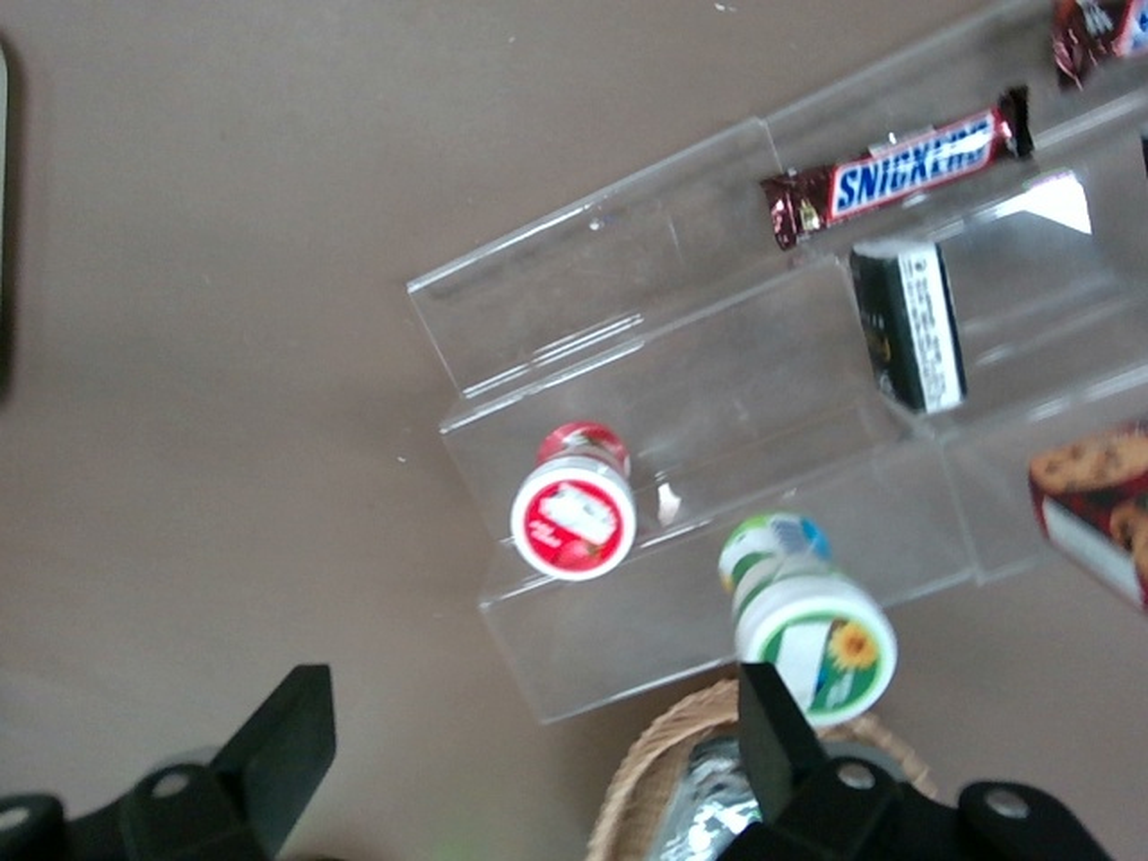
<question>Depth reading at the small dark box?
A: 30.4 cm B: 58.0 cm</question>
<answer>A</answer>
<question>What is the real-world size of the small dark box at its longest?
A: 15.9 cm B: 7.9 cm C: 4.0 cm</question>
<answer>B</answer>
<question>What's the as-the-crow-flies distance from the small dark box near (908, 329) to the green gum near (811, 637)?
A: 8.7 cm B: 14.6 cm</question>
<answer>B</answer>
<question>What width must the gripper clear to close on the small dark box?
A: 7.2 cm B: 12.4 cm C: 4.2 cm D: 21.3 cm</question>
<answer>C</answer>
